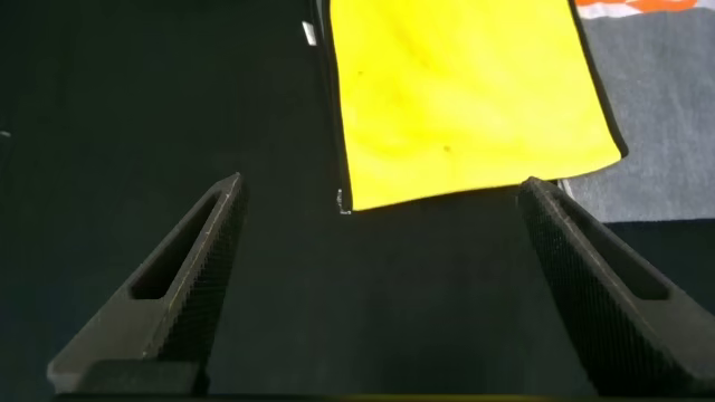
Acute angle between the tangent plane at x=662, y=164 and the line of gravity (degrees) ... 89
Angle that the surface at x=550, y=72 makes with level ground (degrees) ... 2
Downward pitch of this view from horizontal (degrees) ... 80
